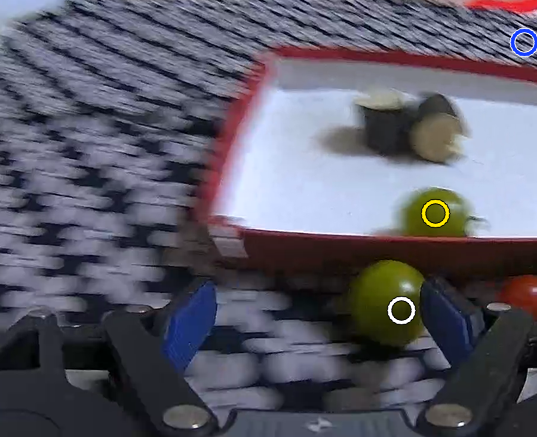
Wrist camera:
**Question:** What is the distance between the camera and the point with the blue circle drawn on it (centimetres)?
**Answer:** 47.7

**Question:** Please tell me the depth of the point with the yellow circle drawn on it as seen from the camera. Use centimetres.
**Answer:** 19.6

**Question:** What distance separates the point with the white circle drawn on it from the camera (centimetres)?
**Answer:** 16.0

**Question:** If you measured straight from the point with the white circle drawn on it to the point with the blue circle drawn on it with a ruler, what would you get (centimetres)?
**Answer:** 49.6

